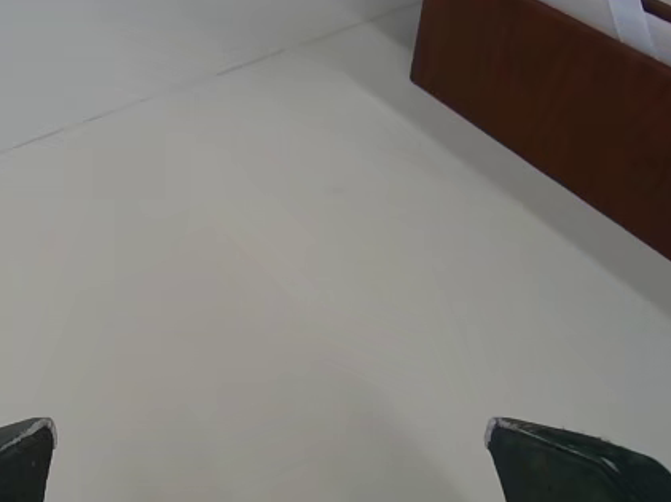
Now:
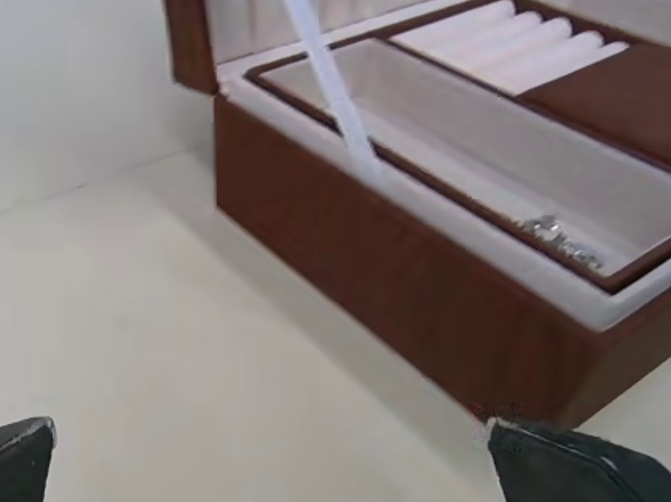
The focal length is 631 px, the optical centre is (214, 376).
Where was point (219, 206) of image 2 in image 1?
[414, 80]
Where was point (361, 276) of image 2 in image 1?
[589, 145]
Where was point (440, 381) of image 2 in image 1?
[670, 250]
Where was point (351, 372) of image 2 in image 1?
[573, 241]
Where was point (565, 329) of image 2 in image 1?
out of view
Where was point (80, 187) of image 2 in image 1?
[268, 65]
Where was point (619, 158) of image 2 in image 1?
out of view
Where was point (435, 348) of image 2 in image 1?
out of view
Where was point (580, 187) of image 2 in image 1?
out of view
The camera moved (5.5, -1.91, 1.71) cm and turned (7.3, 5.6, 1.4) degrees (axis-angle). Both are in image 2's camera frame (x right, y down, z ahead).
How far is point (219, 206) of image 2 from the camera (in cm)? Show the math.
Match in image 1: (414, 80)
Lens distortion: small
Without the rotation = (414, 80) rotated by (-7.3, -5.6, -1.4) degrees = (334, 175)
Disparity in x = 334 - 219 = 115 px
Pixels from centre = 334 - 214 = 120 px
Depth = (focal length * move right - pixels from centre * move ahead) / disparity = (631 * 5.5 - 120 * 1.71) / 115 = (3470.5 - 205.2) / 115 = 3265.3 / 115 = 28.4 cm
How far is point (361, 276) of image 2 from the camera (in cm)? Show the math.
Match in image 1: (589, 145)
Lens distortion: too large to triangulate
Estimated depth ≈ 21.5 cm
